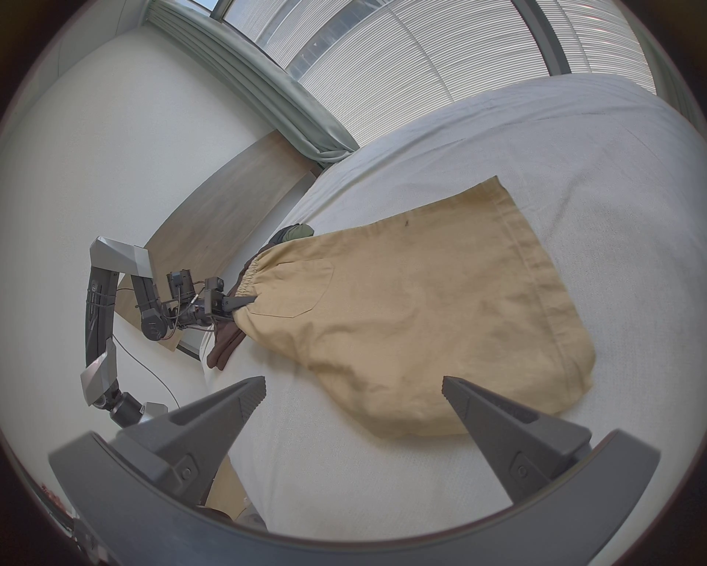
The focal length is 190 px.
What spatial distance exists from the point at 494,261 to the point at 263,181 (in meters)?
1.248

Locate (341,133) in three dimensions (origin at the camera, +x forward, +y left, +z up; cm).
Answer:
(105.5, 7.9, 98.8)

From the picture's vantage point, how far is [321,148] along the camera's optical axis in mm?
1116

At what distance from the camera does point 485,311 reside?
0.423 feet

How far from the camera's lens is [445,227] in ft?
0.697

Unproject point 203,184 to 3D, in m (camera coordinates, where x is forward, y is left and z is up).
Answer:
(0.779, 0.797, 0.525)

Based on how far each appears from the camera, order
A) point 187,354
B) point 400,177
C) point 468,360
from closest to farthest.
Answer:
point 468,360 < point 400,177 < point 187,354

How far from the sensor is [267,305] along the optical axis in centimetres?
29.7

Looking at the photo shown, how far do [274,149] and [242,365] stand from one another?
1298 mm

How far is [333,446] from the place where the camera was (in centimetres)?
15.1

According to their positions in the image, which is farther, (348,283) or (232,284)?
(232,284)

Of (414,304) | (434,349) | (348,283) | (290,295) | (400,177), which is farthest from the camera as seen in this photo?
(400,177)

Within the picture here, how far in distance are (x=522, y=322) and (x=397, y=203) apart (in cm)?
29.6

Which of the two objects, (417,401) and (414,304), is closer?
(417,401)

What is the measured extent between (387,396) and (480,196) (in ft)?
0.797

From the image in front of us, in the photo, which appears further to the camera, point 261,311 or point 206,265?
point 206,265

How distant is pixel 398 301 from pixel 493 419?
0.456 ft

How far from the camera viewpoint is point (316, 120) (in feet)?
3.162

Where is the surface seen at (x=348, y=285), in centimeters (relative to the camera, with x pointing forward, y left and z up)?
(24.5, 0.6, -0.2)

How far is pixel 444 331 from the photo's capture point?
0.462 feet

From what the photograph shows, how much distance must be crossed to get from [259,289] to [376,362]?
276 millimetres

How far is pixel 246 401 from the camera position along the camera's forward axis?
0.070m

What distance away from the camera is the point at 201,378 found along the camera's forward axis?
76.2cm
